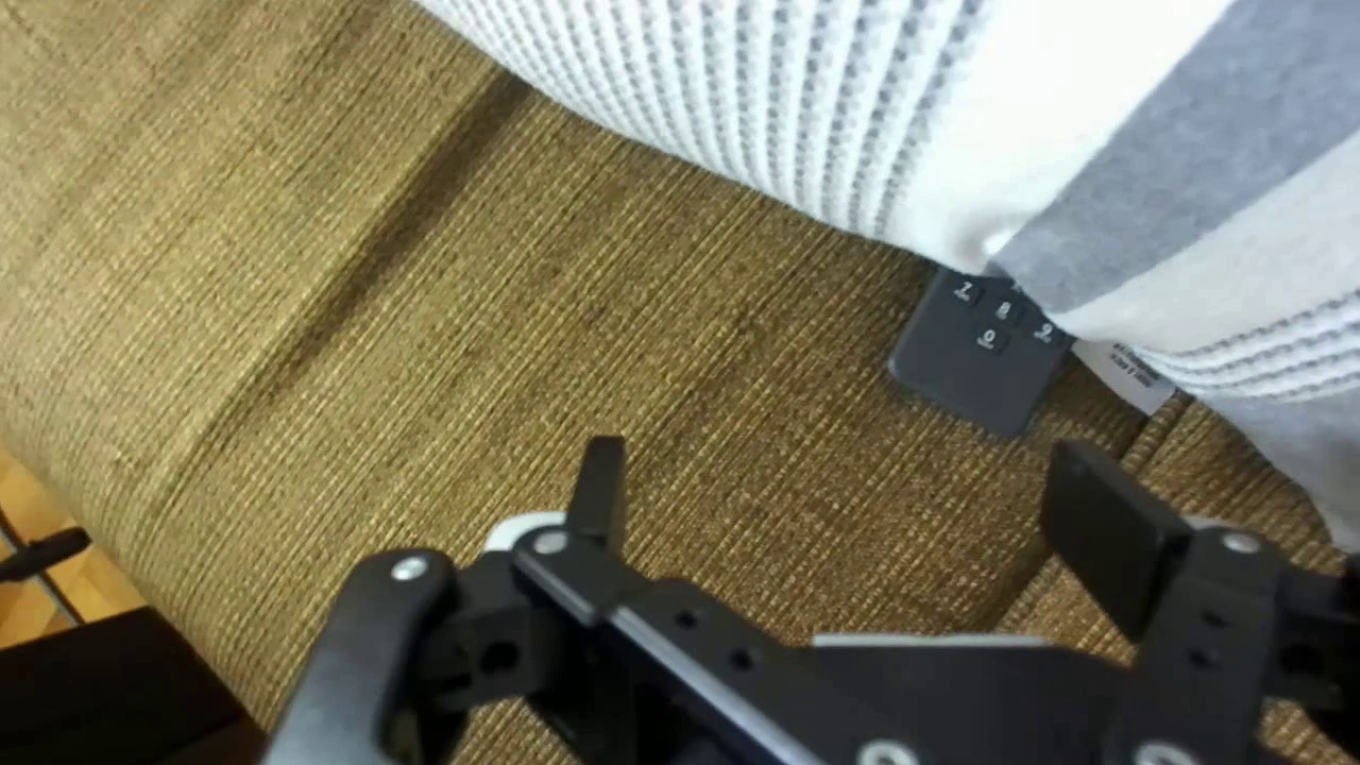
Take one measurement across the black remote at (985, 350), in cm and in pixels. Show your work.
Physical size ≈ 4.4 cm
Edges: (915, 310), (1048, 386)
Apparent size = sqrt((1048 - 915)^2 + (386 - 310)^2) = 153 px
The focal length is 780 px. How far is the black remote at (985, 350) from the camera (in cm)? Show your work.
Distance from the camera = focal length * physical size / apparent size = 780 * 4.4 / 153 = 22.4 cm
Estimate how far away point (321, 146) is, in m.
0.279
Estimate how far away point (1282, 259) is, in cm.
13.9
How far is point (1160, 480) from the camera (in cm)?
23.7
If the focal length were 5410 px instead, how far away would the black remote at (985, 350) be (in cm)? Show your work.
Distance from the camera = focal length * physical size / apparent size = 5410 * 4.4 / 153 = 155.6 cm
